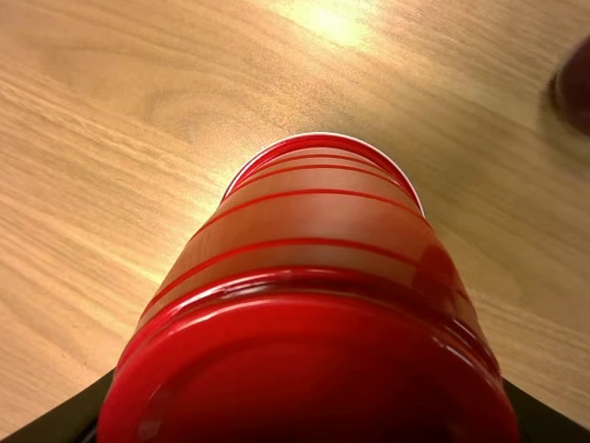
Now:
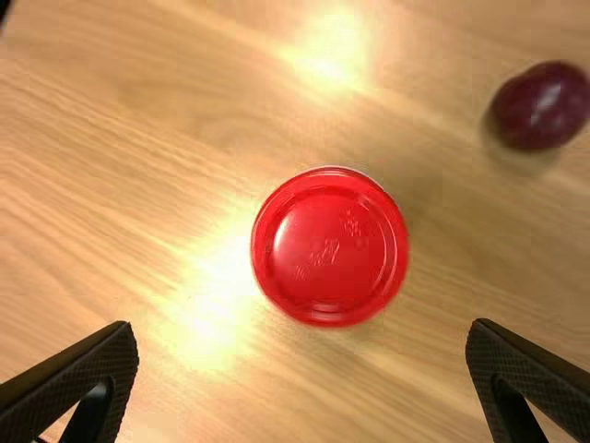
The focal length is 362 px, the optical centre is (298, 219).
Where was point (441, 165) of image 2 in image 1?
[479, 157]
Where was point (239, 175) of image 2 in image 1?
[207, 172]
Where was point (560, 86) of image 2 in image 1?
out of view
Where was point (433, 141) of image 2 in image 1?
[470, 123]
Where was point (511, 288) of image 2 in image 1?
[565, 320]
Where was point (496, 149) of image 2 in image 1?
[559, 132]
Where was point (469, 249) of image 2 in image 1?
[512, 269]
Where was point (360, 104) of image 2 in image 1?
[369, 71]
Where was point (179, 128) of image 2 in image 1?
[126, 109]
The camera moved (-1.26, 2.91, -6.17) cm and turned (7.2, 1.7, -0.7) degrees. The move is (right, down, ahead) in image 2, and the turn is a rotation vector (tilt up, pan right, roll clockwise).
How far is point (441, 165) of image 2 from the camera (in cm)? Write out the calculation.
In image 1: (479, 157)
Lens distortion: small
Without the rotation = (479, 157) rotated by (-7.2, -1.7, 0.7) degrees = (464, 206)
Parallax in y = 206 - 165 = 41 px
Pixels from centre = 206 - 219 = -13 px
Depth = (focal length * move down - pixels from centre * move ahead) / parallax = (362 * 2.91 - (-13) * (-6.17)) / 41 = (1053.42 - 80.21) / 41 = 973.21 / 41 = 23.7 cm
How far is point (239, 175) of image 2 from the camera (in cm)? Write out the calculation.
In image 1: (207, 172)
Lens distortion: small
Without the rotation = (207, 172) rotated by (-7.2, -1.7, 0.7) degrees = (197, 216)
Parallax in x = 197 - 239 = -42 px
Pixels from centre = 197 - 298 = -101 px
Depth = (focal length * move right - pixels from centre * move ahead) / parallax = (362 * (-1.26) - (-101) * (-6.17)) / (-42) = (-456.12 - 623.17) / (-42) = -1079.29 / (-42) = 25.7 cm
